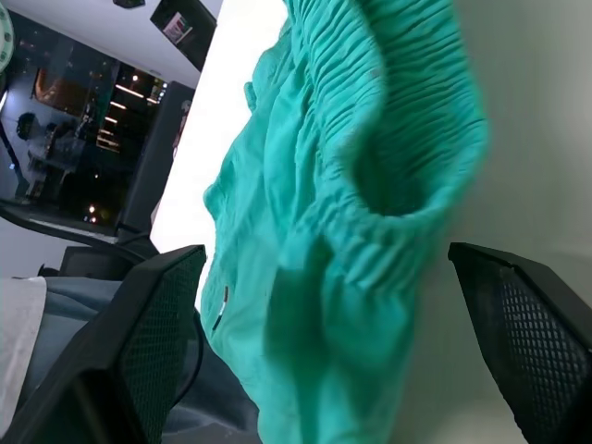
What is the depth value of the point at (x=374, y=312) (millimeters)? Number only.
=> 80
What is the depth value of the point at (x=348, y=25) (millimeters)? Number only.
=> 93
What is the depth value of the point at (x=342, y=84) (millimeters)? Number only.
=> 90
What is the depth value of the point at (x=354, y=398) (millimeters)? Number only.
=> 75
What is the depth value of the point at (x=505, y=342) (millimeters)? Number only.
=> 77
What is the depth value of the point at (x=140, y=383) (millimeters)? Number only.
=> 64
